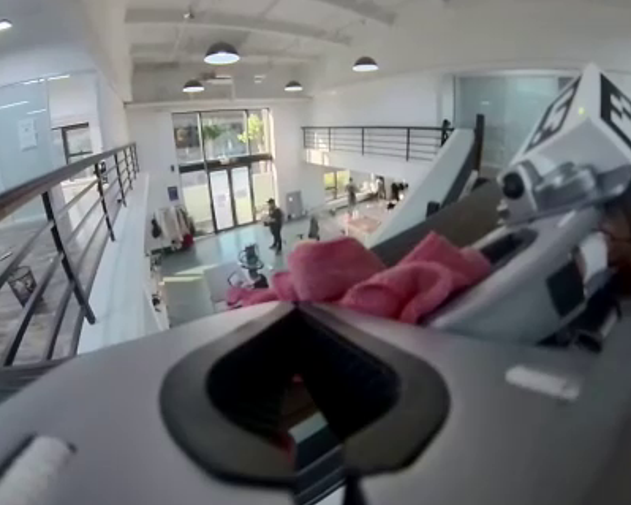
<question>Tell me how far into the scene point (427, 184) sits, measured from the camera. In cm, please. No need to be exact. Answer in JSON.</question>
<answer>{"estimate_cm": 324}</answer>
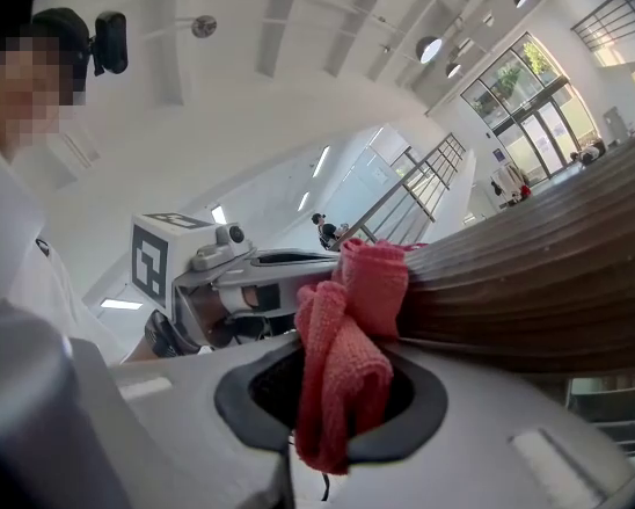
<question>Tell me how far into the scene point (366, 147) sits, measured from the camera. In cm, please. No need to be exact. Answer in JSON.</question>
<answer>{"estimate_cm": 436}</answer>
